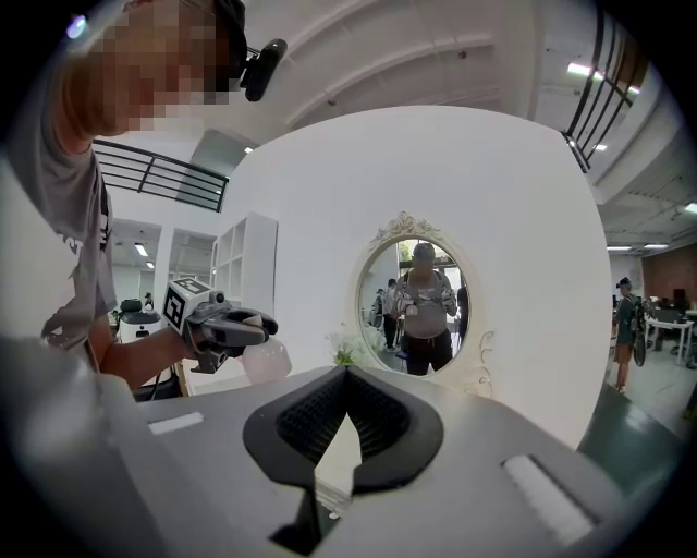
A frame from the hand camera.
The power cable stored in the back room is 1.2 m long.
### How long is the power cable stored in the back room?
The power cable is 1.2 m long.

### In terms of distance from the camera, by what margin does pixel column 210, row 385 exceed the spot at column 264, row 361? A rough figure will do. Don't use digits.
Fifty centimetres.

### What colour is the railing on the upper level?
The railing is black.

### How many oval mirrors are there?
Just one.

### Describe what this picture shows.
A wide-angle view from a gripper shows a person in a grey shirt and a cap holding a handheld device beside a white wall panel with an ornate oval mirror, in a large indoor space with other people in the background.

